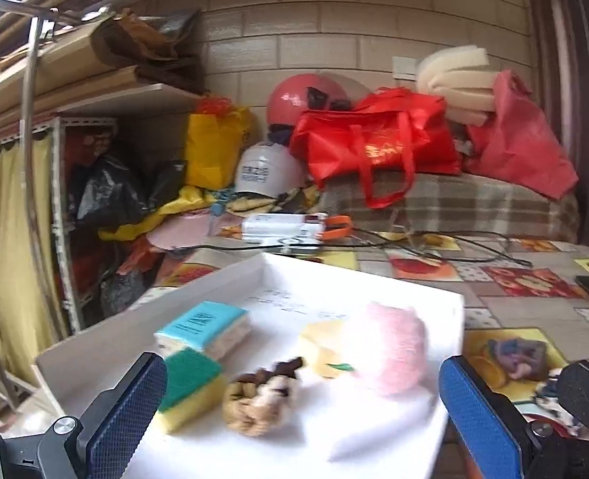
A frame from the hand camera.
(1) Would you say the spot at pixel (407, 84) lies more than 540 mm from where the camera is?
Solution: Yes
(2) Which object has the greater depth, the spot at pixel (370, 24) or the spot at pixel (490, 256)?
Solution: spot at pixel (370, 24)
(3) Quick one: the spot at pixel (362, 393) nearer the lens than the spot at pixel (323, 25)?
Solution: Yes
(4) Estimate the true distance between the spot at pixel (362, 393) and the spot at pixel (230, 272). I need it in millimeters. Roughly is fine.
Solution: 219
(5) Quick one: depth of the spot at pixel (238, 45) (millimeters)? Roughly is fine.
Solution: 1041
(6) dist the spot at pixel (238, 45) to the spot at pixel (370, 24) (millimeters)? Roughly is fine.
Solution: 475
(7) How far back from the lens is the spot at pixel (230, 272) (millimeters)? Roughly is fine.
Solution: 368
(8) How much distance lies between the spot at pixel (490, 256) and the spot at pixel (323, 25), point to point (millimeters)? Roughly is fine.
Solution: 941
